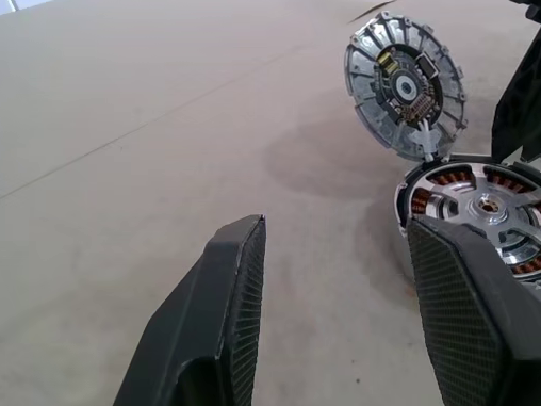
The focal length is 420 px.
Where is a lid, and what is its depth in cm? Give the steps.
Pixel: (404, 85)
Edge pixels: (361, 30), (452, 146)
Span in the image = √((452 − 361)² + (146 − 30)²) = 147 px
Physical span ≈ 8.1 cm
Depth = focal length × physical span / span in the image = 420 × 8.1 / 147 = 23.1 cm
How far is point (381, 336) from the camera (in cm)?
17.7
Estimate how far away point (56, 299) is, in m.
0.20
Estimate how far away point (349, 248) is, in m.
0.21
